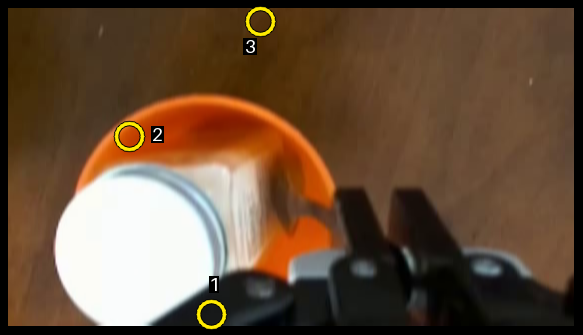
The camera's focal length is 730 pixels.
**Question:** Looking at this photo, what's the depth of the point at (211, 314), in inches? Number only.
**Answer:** 4.4

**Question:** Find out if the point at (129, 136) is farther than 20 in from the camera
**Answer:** no

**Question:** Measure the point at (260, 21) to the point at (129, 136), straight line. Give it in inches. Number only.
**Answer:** 3.2

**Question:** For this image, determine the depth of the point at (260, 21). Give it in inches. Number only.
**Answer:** 11.2

